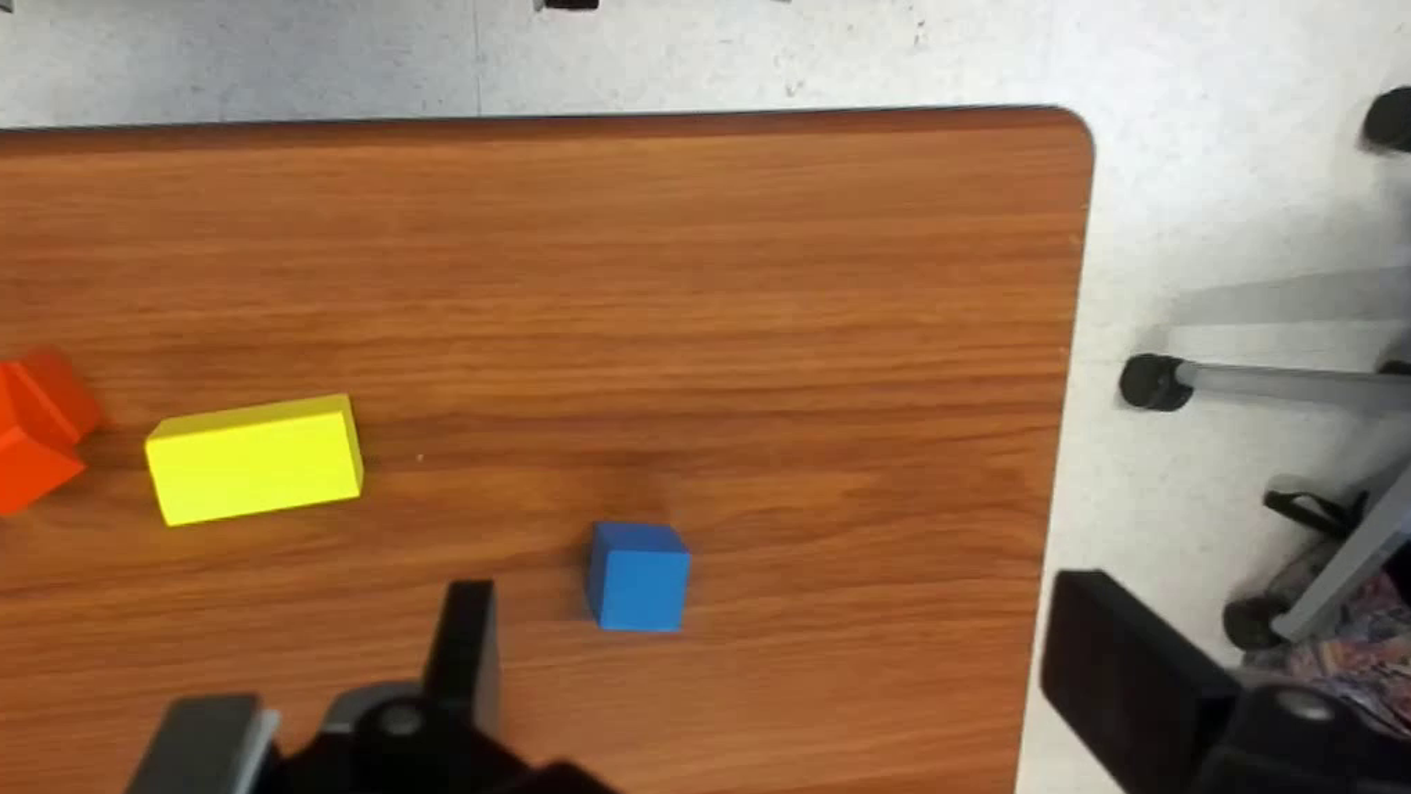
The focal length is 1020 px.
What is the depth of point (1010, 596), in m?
0.401
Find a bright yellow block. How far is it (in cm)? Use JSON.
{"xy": [255, 459], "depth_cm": 31.1}
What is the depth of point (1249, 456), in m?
1.216
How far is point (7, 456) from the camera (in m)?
0.281
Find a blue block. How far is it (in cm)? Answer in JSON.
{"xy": [637, 579], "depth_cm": 33.9}
